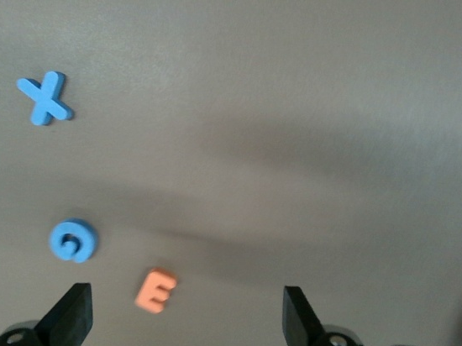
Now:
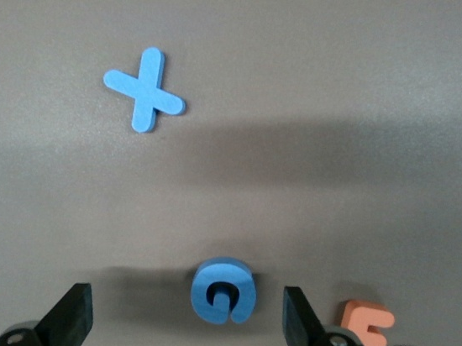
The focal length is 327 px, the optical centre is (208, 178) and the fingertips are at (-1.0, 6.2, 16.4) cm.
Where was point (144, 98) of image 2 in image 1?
[41, 103]
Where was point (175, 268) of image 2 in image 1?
[45, 218]
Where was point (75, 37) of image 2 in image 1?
[2, 47]
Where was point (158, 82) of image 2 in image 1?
[54, 95]
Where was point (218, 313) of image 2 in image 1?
[66, 253]
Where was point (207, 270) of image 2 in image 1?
[63, 225]
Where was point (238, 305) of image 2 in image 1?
[80, 251]
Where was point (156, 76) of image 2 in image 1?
[52, 91]
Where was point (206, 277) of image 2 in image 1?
[62, 229]
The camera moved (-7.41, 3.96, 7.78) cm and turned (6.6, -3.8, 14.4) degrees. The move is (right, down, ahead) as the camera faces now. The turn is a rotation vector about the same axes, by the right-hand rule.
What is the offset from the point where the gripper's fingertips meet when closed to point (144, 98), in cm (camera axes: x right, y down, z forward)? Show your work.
Same point in image 1: (41, 103)
Lens distortion: small
Corrected for the turn = (41, 103) rotated by (-6.6, 3.8, -14.4) degrees = (61, 182)
Shift in y = 182 - 98 = 84 px
Pixels from centre = 182 - 178 = 4 px
Depth = (focal length · move down - pixels from centre · move ahead) / shift = (327 · 3.96 - 4 · 7.78) / 84 = (1294.92 - 31.12) / 84 = 1263.8 / 84 = 15.0 cm
Right of the camera = (x - centre x) · depth / focal length = (144 - 208) · 15.0 / 327 = -2.9 cm
Down from the camera = (y - centre y) · depth / focal length = (98 - 178) · 15.0 / 327 = -3.7 cm
Offset = (right, down, depth) - fingertips = (-2.9, -3.7, 15.0) - (-1.0, 6.2, 16.4) = (-1.9, -9.9, -1.4) cm
Would the fingertips close on that exact spot? no
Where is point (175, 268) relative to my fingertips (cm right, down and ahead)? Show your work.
Same point in image 1: (45, 218)
Lens distortion: small
Corrected for the turn = (45, 218) rotated by (-6.6, 3.8, -14.4) degrees = (87, 292)
Shift in x = 87 - 175 = -88 px
Pixels from centre = 87 - 208 = -121 px
Depth = (focal length · move right - pixels from centre · move ahead) / shift = (327 · (-7.41) - (-121) · 7.78) / (-88) = (-2423.07 - (-941.38)) / (-88) = -1481.69 / (-88) = 16.8 cm
Right of the camera = (x - centre x) · depth / focal length = (175 - 208) · 16.8 / 327 = -1.7 cm
Down from the camera = (y - centre y) · depth / focal length = (268 - 178) · 16.8 / 327 = 4.6 cm
Offset = (right, down, depth) - fingertips = (-1.7, 4.6, 16.8) - (-1.0, 6.2, 16.4) = (-0.7, -1.6, 0.4) cm
Would the fingertips close on that exact spot? maybe
